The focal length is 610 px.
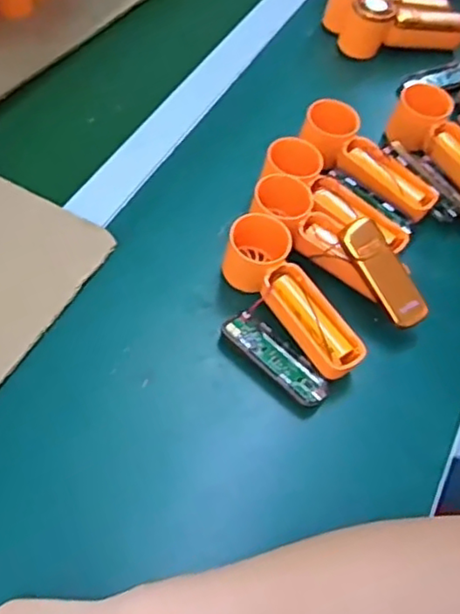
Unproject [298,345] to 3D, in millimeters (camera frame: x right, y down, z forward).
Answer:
(46, 26, 437)

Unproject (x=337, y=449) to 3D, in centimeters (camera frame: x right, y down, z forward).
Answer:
(7.0, 9.5, 42.6)

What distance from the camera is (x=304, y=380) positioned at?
0.426m

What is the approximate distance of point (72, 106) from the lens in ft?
1.891

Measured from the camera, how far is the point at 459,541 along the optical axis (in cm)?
34.2

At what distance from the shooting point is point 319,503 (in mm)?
414

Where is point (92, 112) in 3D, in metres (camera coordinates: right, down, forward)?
(-0.135, -0.189, 0.573)

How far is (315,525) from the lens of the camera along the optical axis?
41.0 centimetres

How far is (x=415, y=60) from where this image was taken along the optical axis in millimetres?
669

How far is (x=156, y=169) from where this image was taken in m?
0.529

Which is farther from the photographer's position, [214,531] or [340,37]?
[340,37]

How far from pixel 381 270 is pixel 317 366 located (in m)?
0.086

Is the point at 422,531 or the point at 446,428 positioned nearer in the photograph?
the point at 422,531

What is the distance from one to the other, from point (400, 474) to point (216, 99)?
376 millimetres

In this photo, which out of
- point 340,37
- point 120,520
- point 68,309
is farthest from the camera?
point 340,37

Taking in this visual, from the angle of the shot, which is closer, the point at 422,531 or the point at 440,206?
the point at 422,531

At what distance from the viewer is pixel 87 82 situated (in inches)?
23.52

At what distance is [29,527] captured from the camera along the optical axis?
0.369 metres

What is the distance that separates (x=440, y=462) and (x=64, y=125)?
42.4cm

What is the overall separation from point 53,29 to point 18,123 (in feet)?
0.478

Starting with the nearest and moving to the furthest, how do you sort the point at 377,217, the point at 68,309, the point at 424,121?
the point at 68,309 → the point at 377,217 → the point at 424,121

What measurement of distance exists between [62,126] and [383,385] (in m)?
0.366

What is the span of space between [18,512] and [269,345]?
0.650 ft
